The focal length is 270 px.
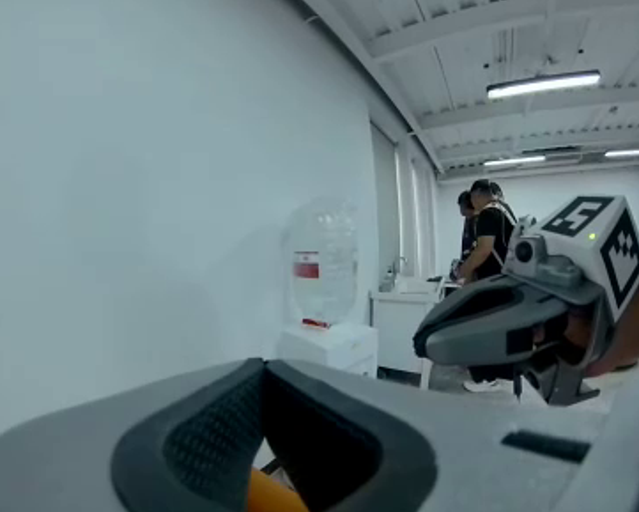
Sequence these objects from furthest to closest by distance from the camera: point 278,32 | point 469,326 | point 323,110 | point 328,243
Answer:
point 323,110, point 278,32, point 328,243, point 469,326

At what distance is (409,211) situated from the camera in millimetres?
3946

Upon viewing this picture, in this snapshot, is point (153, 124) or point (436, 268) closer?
point (153, 124)

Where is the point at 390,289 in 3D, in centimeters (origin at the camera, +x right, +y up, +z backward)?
(60.6, -28.8, -231.1)

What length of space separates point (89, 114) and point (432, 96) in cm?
383.0

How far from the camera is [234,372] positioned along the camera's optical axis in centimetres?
9.5

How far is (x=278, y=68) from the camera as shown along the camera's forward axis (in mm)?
1233

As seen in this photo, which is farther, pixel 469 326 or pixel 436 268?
pixel 436 268

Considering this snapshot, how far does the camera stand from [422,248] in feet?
15.115

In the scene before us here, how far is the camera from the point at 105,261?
1.883ft

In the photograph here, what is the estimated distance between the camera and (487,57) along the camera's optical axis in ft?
7.292

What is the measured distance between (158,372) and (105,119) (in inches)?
31.17

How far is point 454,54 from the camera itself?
221.5 centimetres

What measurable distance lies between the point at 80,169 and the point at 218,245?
1.714 ft

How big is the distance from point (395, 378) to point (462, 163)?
5.409 meters

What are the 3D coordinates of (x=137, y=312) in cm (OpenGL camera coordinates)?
(-51.8, -17.7, -65.4)

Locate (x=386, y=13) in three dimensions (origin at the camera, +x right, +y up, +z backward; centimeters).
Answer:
(63.9, 190.7, -168.4)

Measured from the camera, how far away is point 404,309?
206.0 cm

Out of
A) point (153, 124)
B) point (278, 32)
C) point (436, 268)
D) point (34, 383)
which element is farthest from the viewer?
point (436, 268)

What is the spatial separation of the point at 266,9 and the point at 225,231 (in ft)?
4.377

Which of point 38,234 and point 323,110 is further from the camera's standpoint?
point 323,110

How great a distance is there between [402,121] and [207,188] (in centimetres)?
359.3

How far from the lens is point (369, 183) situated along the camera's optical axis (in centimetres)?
226.4
